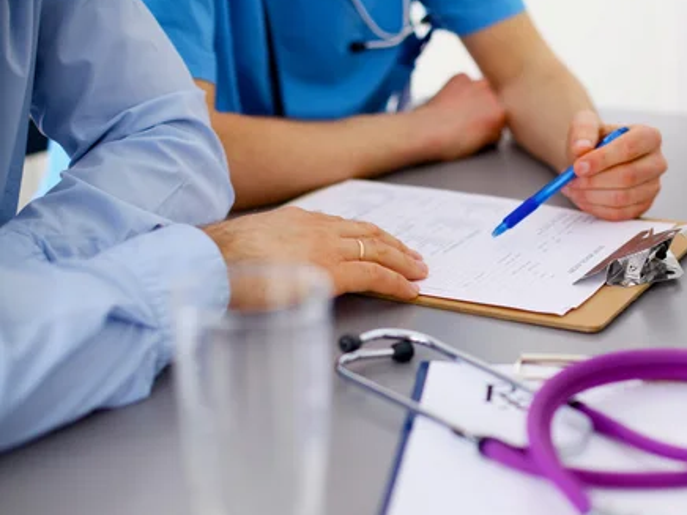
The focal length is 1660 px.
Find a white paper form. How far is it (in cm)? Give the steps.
Location: (486, 257)
Opposite edges: (297, 200), (672, 226)
Apparent span = sqrt((672 - 297)^2 + (226 - 200)^2) = 376 px
Physical span ≈ 29.6 cm
Distance from the camera = focal length * physical span / apparent span = 1660 * 29.6 / 376 = 130.7 cm
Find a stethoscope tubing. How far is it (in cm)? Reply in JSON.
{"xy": [632, 438], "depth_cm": 95.0}
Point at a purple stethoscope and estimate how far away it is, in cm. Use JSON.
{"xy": [549, 452], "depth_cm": 90.6}
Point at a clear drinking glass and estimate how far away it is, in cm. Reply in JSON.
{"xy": [257, 432], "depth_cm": 82.8}
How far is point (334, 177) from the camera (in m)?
1.493
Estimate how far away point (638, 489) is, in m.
0.920
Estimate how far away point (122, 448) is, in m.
0.995
